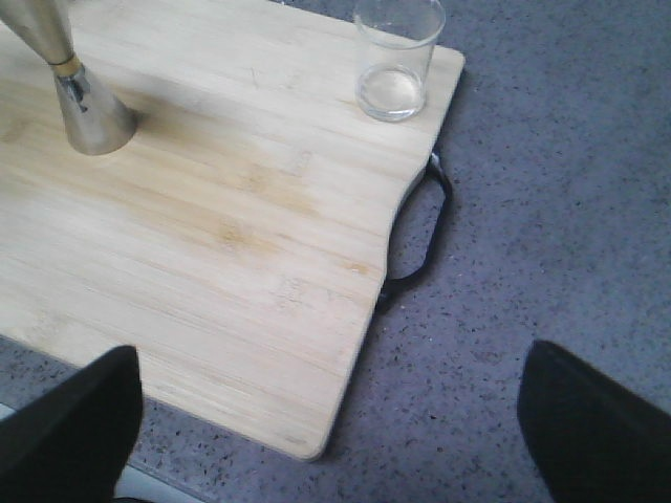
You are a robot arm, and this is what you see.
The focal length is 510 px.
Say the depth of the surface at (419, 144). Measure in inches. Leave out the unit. 12.2
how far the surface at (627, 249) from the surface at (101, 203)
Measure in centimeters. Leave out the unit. 29.9
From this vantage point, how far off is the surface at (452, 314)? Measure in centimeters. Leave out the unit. 27.6
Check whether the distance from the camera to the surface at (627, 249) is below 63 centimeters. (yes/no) yes
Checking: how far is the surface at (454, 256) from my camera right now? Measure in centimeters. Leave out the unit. 29.4
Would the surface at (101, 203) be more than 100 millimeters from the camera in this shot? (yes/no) yes
